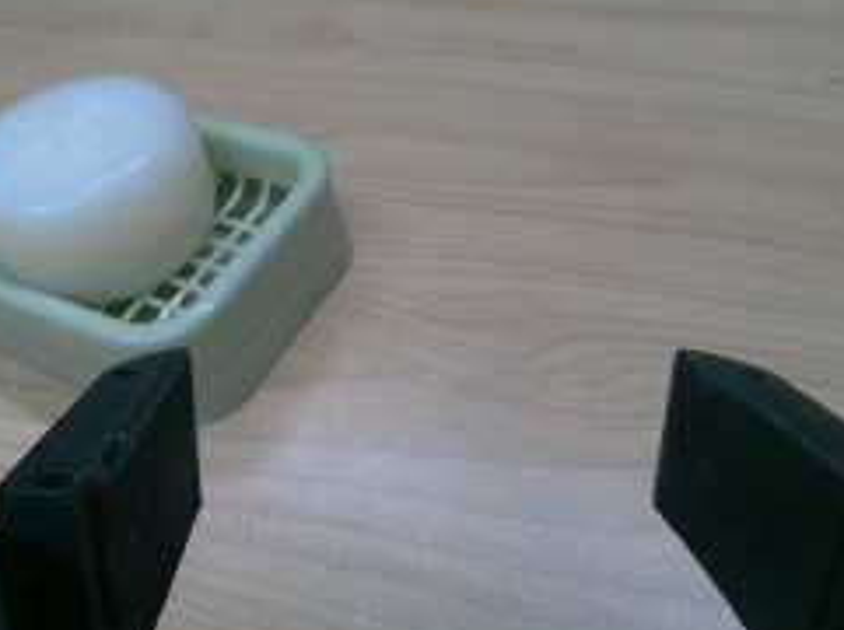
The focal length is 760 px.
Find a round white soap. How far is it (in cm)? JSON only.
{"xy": [82, 169], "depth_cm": 18.8}
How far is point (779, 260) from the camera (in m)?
0.206
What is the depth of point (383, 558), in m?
0.171
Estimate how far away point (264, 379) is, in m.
0.206
